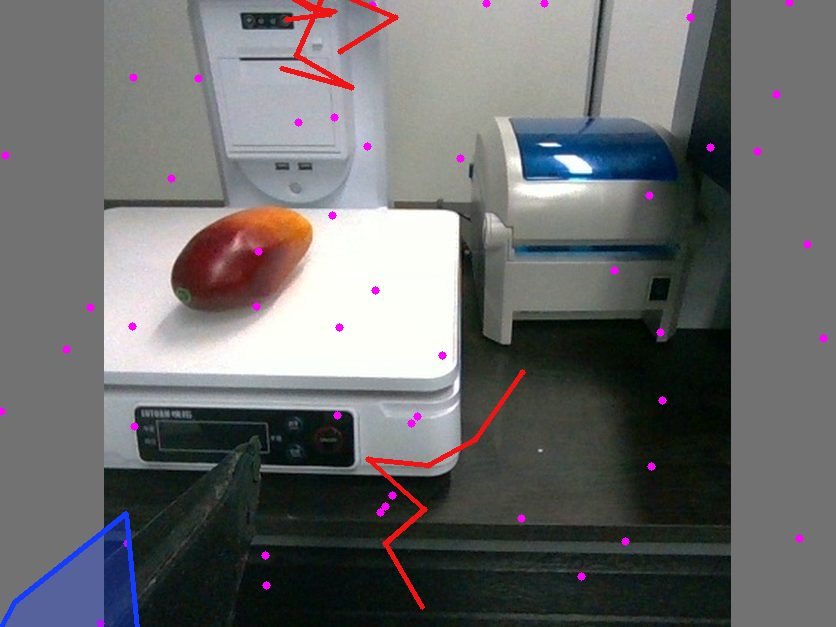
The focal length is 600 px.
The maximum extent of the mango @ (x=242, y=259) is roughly 0.099 metres.
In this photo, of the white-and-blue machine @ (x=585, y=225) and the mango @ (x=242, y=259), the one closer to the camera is the mango.
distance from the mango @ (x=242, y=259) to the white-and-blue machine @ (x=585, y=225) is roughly 0.265 metres
